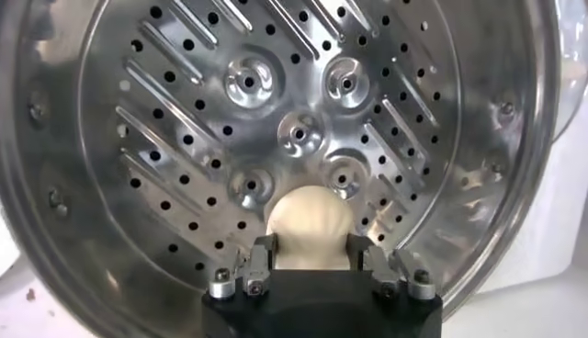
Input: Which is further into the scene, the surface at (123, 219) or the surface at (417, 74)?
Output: surface at (417, 74)
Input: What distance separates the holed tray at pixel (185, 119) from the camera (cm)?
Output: 19.9
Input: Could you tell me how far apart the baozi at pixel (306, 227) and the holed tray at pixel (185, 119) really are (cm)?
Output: 11.5
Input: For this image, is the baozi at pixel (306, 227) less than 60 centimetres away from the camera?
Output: Yes
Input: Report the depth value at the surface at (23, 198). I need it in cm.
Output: 13.1
